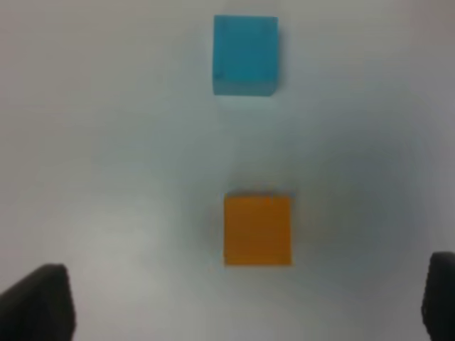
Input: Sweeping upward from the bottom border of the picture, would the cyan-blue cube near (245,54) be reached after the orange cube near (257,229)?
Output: yes
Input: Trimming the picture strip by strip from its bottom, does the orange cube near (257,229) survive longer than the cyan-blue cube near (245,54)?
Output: no
